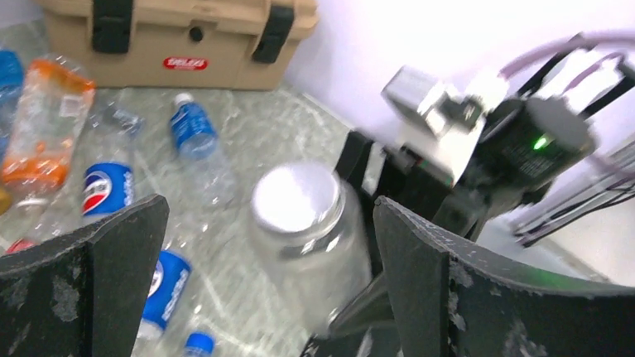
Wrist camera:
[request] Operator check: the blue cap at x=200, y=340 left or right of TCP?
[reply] left
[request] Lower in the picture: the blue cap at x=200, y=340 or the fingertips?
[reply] the blue cap at x=200, y=340
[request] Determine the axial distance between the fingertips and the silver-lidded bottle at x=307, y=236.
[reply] 1.0 centimeters
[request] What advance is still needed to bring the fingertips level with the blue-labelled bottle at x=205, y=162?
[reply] 27.6 centimeters
